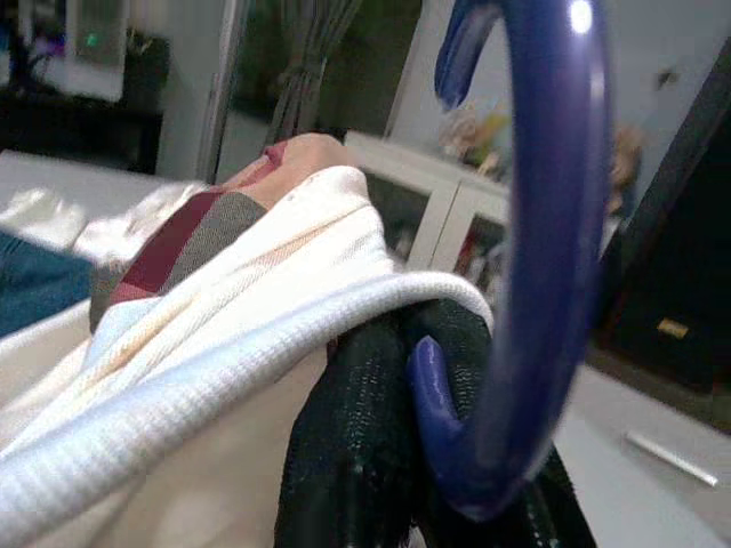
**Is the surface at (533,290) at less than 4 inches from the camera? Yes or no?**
Yes

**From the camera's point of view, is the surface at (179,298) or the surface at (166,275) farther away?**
The surface at (166,275)

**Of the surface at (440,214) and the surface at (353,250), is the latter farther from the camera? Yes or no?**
No

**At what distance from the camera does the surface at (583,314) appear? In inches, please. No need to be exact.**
Around 2 inches

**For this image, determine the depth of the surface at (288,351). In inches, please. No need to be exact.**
Around 3 inches

